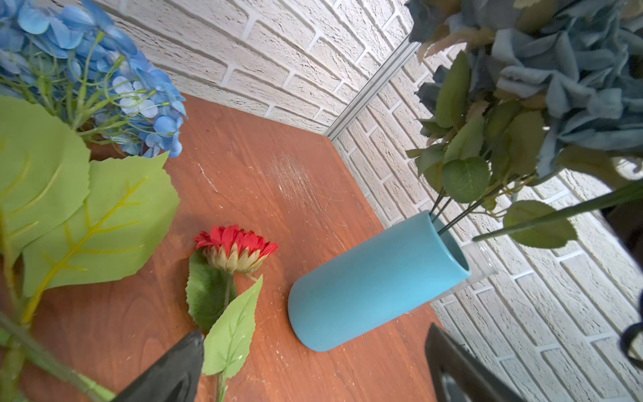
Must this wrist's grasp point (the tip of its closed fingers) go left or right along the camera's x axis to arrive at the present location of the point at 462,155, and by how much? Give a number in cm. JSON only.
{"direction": "right", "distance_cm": 12.8}

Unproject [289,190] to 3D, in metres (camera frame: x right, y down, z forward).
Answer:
(-0.056, -0.038, 0.471)

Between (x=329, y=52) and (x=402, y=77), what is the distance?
0.258m

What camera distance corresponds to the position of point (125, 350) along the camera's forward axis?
192 mm

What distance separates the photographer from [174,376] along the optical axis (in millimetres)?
71

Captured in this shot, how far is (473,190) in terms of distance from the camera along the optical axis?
0.188 m

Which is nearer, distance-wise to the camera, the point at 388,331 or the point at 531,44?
the point at 531,44

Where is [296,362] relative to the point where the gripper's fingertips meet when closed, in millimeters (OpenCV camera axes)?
(-24, 130, 193)

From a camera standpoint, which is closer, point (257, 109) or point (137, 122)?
point (137, 122)

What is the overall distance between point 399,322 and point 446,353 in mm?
462

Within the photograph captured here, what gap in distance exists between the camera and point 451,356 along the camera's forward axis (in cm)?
7.7

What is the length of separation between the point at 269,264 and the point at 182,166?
0.185m

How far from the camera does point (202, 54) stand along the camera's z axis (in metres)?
0.410

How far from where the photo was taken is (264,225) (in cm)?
37.3

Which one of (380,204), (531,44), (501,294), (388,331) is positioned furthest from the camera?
(380,204)

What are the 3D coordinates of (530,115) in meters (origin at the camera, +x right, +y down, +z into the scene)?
(0.155, -0.064, 0.162)

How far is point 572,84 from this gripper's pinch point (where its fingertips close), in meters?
0.183

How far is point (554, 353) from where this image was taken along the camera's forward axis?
0.519 m

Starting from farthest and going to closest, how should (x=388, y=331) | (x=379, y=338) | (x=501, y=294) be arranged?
1. (x=501, y=294)
2. (x=388, y=331)
3. (x=379, y=338)

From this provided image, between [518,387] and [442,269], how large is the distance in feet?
2.117

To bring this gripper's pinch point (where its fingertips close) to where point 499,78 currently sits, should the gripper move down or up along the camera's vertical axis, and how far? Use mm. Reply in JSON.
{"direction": "up", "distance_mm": 135}

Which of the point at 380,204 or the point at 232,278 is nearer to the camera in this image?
the point at 232,278

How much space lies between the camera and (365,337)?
0.393 m

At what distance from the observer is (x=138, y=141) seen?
0.274 meters

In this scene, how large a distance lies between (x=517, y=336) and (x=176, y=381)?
0.770 m

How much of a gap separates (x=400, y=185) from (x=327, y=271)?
504 mm

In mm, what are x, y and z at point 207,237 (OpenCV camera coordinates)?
(-118, 28, 246)
